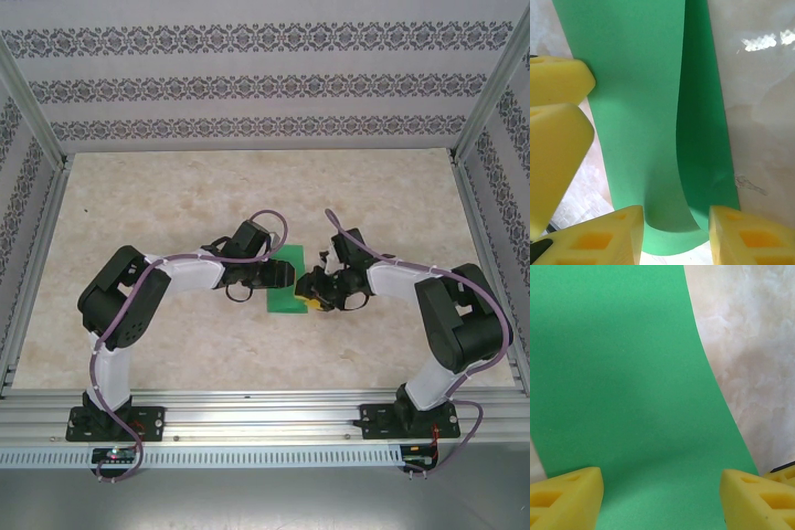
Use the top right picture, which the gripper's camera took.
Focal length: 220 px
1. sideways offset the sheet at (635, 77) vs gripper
Roughly 1.8 cm to the left.
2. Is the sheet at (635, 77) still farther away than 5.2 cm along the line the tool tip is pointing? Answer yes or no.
no
